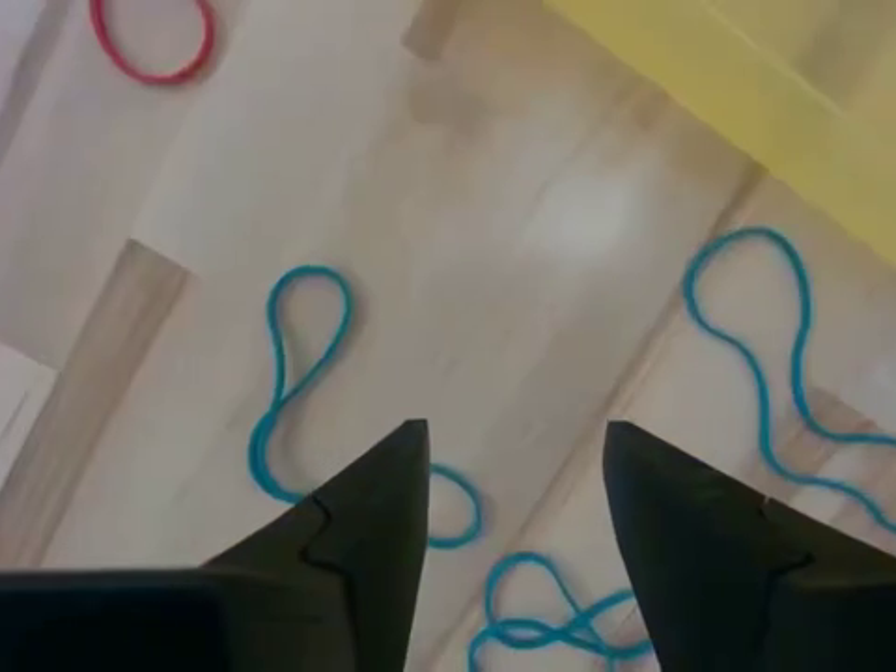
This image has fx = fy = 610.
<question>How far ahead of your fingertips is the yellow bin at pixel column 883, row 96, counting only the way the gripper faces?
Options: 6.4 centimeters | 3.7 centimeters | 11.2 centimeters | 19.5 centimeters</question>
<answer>11.2 centimeters</answer>
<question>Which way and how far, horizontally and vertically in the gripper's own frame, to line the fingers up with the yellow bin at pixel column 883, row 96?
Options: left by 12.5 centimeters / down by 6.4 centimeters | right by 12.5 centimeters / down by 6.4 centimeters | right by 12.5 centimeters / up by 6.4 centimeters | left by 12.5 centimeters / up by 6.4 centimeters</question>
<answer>right by 12.5 centimeters / up by 6.4 centimeters</answer>
